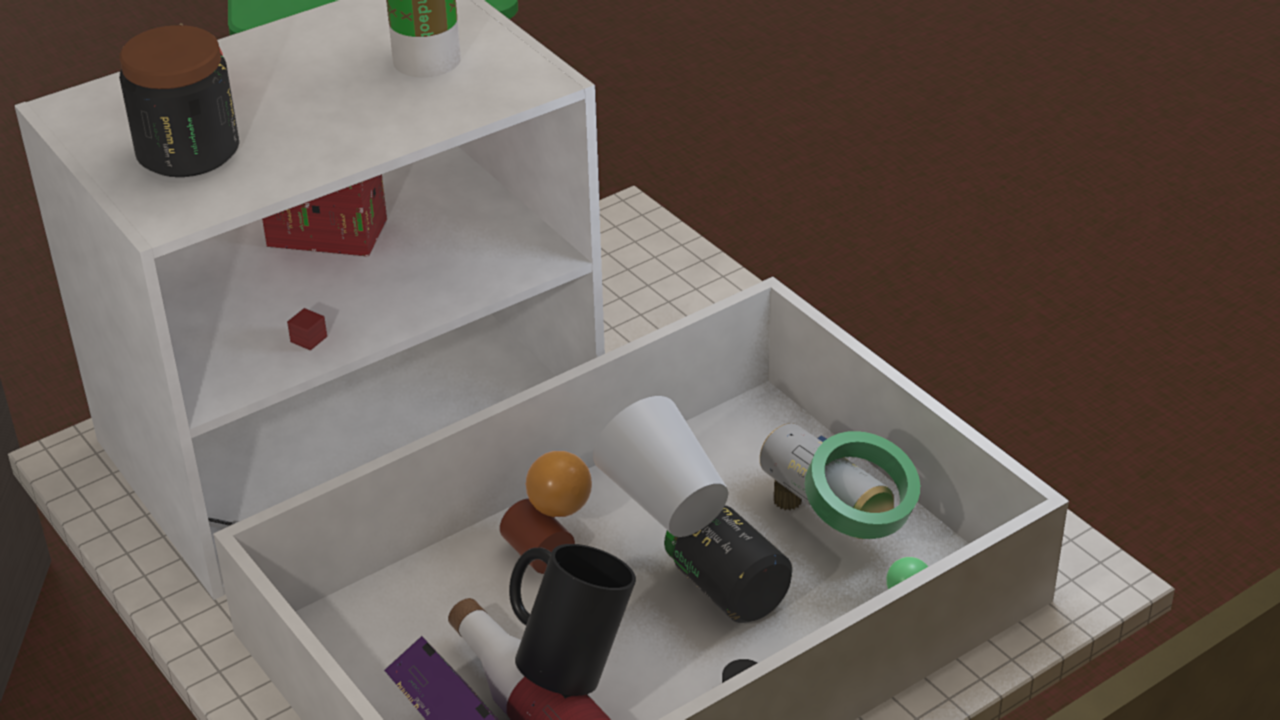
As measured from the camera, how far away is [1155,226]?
3403 mm

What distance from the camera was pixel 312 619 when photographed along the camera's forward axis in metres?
1.792

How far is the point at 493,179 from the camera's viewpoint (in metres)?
1.983

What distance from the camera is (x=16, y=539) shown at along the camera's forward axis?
2.682 metres

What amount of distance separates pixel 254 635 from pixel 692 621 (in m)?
0.377

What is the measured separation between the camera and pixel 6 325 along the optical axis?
3.251 metres

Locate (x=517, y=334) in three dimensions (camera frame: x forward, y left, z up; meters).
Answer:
(2.082, 0.125, 0.026)

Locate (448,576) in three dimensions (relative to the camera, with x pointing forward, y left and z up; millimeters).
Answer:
(1830, 172, -195)

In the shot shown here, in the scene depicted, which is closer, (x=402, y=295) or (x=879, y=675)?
(x=879, y=675)

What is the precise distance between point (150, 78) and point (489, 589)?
1.770 ft

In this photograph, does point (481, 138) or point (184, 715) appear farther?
point (184, 715)

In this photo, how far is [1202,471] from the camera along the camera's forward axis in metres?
2.927

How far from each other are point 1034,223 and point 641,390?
5.410 feet

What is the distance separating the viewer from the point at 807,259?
3349 millimetres

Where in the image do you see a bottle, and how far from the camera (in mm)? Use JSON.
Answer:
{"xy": [506, 673], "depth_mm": 1666}

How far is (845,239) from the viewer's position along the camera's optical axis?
3.391 m

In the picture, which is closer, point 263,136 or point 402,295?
point 263,136

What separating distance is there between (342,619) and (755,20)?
94.54 inches
